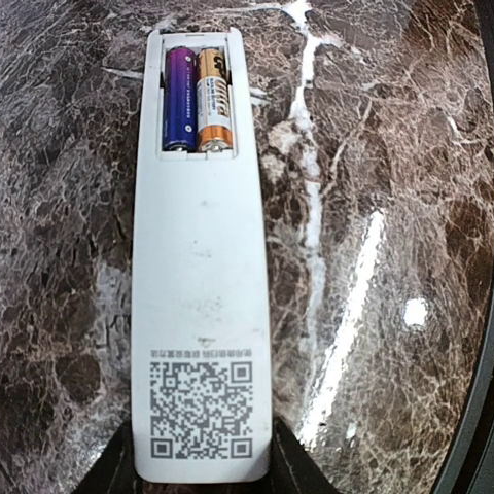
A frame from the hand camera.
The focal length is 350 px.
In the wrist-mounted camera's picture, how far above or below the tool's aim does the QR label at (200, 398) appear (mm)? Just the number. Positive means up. +21
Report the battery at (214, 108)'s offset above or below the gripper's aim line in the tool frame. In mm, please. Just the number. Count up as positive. +84
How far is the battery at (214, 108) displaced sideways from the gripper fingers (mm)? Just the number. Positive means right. +3
